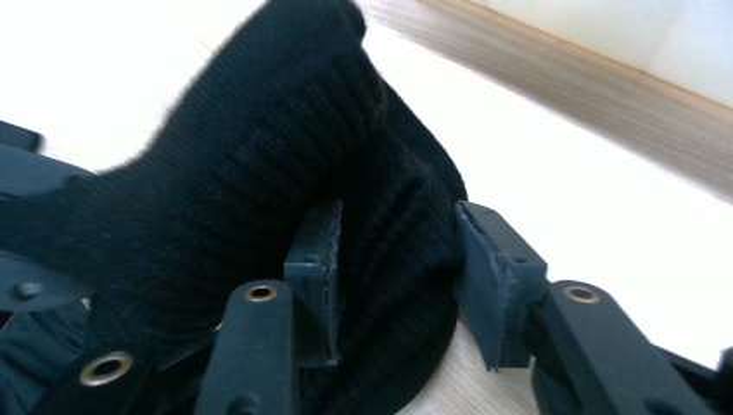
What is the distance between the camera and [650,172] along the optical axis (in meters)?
0.108

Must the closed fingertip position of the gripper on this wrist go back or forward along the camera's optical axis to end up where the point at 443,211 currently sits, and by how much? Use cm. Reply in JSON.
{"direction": "back", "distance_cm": 1.9}

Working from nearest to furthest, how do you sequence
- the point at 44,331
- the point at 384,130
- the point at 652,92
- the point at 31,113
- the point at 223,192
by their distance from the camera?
the point at 223,192
the point at 384,130
the point at 652,92
the point at 31,113
the point at 44,331

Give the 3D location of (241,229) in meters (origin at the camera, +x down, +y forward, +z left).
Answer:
(0.004, 0.070, 0.023)

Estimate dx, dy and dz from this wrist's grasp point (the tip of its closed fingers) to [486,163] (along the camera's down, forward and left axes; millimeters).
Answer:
(-21, 11, -31)

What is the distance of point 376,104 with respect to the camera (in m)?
0.082

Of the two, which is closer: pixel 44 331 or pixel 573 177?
pixel 573 177

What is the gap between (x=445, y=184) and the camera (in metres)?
0.099

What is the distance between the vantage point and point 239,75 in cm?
6.6

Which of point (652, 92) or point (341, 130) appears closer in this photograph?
point (341, 130)

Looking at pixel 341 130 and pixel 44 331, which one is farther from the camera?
pixel 44 331

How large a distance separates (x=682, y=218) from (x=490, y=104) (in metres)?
0.065

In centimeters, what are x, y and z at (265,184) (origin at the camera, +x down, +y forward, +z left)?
(-0.4, 7.0, 1.9)

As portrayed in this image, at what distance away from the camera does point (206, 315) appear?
0.070 metres

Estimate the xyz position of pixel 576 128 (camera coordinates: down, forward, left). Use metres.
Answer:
(-0.025, 0.118, -0.067)

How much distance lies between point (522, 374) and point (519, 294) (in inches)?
1.78

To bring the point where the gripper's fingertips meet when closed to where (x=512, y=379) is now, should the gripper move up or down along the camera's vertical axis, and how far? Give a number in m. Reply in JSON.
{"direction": "down", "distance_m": 0.040}

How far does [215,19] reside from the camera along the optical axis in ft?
0.621

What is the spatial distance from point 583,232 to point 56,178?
0.406 ft

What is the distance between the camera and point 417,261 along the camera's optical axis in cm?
9.0

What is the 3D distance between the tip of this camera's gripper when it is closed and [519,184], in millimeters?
42

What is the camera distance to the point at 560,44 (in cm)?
12.9

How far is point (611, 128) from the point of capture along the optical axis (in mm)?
115

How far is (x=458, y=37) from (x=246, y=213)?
4.50 inches

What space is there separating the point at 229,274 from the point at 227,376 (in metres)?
0.026

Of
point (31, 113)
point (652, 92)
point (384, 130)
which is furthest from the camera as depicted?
point (31, 113)

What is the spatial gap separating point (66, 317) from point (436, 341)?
23.6 centimetres
